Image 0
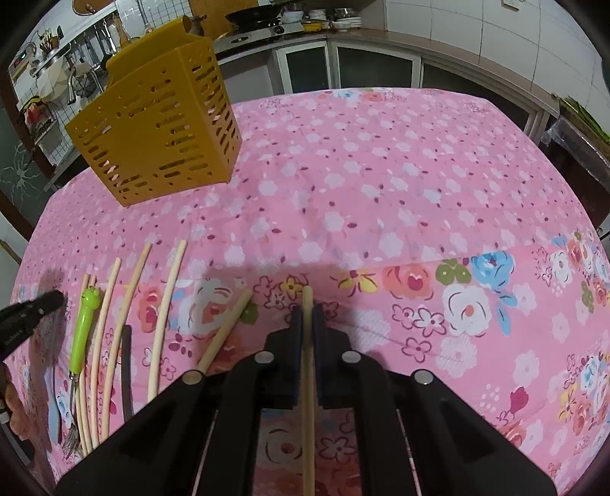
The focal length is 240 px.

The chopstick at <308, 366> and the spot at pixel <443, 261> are 0.104 meters apart.
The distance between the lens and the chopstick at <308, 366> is 0.110 meters.
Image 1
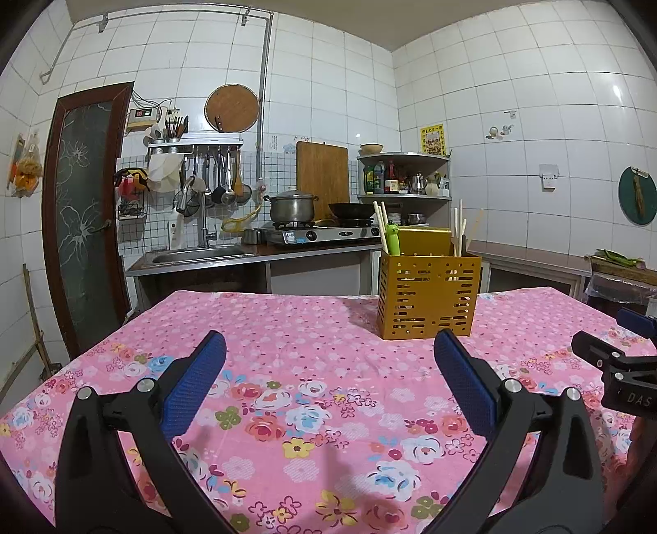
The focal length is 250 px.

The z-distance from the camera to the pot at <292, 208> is 1.303 meters.
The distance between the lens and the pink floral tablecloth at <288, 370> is 0.285 meters.
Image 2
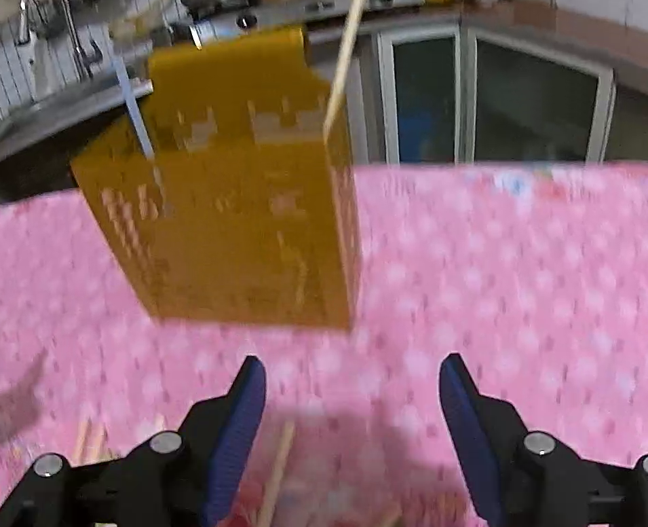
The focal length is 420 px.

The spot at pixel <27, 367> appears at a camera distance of 0.261 meters.
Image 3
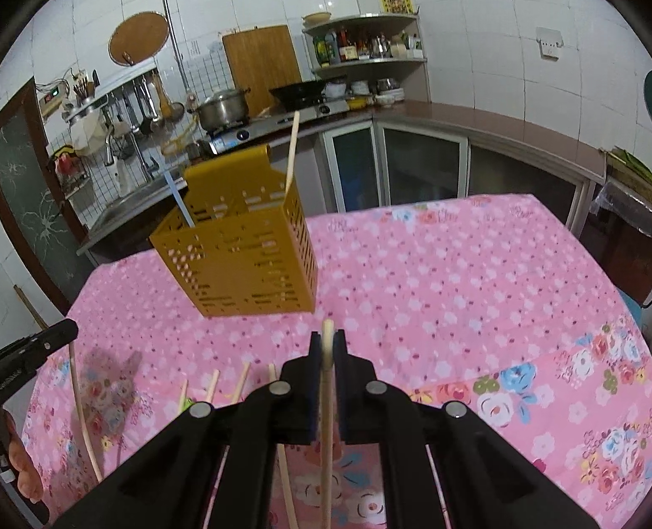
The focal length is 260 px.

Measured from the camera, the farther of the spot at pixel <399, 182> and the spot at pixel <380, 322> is the spot at pixel <399, 182>.
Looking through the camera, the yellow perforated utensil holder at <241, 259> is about 0.240 meters away.
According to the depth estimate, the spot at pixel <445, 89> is 1.216 meters from the camera.
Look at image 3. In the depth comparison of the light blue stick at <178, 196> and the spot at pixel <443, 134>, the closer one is the light blue stick at <178, 196>.
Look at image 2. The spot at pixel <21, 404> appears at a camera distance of 0.235 meters.
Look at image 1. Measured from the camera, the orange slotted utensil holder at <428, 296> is 0.352 meters away.
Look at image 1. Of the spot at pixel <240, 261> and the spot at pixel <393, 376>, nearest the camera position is the spot at pixel <393, 376>.
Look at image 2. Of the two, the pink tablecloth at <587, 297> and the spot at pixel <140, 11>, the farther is the spot at pixel <140, 11>.
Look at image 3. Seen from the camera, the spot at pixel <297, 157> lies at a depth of 1.159 meters.
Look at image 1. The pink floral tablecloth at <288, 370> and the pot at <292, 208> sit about 1.107 meters from each other.
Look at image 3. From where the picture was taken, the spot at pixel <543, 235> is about 0.299 meters away.
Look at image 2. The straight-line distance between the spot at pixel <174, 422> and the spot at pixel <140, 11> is 1.469 meters.
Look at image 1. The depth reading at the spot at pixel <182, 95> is 1.164 meters.
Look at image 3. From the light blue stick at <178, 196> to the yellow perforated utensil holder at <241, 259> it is 0.129 meters.
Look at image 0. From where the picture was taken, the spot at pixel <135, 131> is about 0.141 meters away.
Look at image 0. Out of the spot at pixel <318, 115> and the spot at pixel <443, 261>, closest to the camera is the spot at pixel <443, 261>.
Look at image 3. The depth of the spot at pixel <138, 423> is 0.192 meters.
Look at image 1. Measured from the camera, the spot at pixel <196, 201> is 1.309 meters away.
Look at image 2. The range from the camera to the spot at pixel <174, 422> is 0.221 meters.
